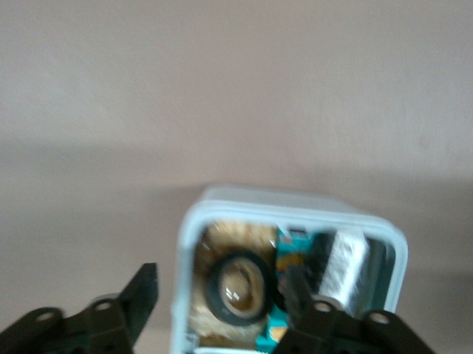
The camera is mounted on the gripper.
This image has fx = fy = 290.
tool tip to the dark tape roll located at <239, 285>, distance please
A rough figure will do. 0.03 m
